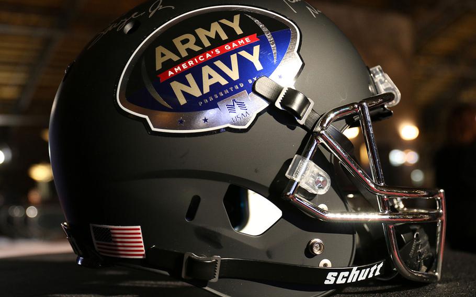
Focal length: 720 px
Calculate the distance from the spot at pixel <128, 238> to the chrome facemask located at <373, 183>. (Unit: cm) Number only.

20.4

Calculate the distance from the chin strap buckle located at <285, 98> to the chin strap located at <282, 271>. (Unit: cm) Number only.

14.1

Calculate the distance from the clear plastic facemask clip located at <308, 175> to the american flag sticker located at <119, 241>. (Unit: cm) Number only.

16.4

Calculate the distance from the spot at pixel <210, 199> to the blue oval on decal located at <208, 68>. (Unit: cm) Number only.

10.6

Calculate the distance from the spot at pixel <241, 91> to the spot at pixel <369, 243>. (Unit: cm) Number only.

17.2

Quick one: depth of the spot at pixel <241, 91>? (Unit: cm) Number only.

57.9

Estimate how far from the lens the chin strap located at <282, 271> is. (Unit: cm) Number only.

58.4

